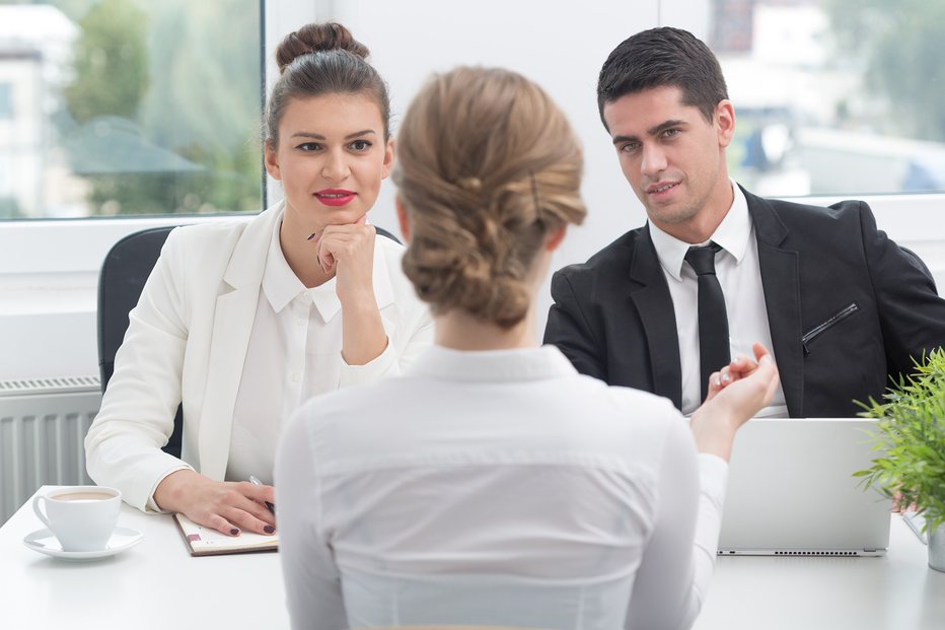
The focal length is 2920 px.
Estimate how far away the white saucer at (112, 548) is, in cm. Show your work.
Edge pixels: (23, 541), (141, 538)
Real size ≈ 12.4 cm
Apparent size = √((141 − 23)² + (541 − 538)²) = 118 px
Depth = focal length × real size / apparent size = 2920 × 12.4 / 118 = 306.8 cm
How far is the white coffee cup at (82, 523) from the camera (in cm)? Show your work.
Edge pixels: (32, 510), (120, 510)
Real size ≈ 9.1 cm
Apparent size = 120 − 32 = 88 px
Depth = focal length × real size / apparent size = 2920 × 9.1 / 88 = 302.0 cm
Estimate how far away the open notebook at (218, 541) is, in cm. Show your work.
Edge pixels: (177, 528), (278, 548)
Real size ≈ 10.8 cm
Apparent size = √((278 − 177)² + (548 − 528)²) = 103 px
Depth = focal length × real size / apparent size = 2920 × 10.8 / 103 = 306.2 cm
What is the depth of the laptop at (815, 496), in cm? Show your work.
Edge pixels: (724, 506), (892, 506)
Real size ≈ 17.4 cm
Apparent size = 892 − 724 = 168 px
Depth = focal length × real size / apparent size = 2920 × 17.4 / 168 = 302.4 cm
